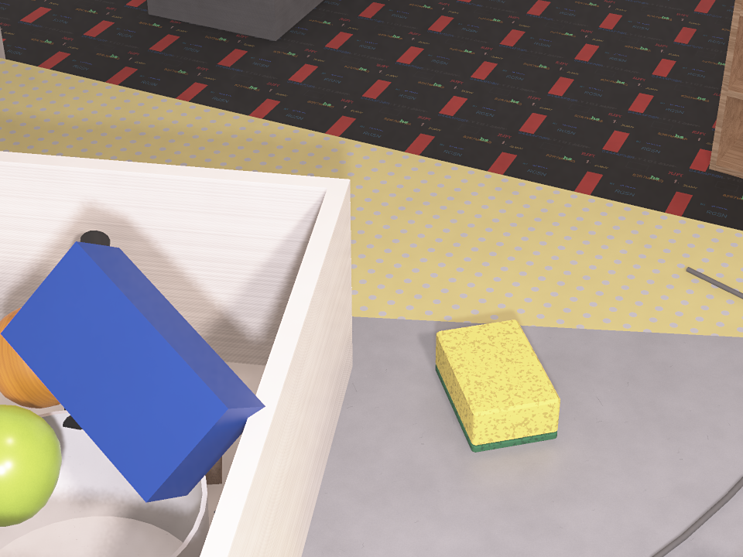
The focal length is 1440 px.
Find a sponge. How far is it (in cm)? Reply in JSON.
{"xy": [496, 386], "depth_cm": 104.1}
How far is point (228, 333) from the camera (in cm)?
110.3
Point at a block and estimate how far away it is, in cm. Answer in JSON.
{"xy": [131, 371], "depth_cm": 80.0}
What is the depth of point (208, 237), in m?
1.054
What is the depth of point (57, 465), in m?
0.870
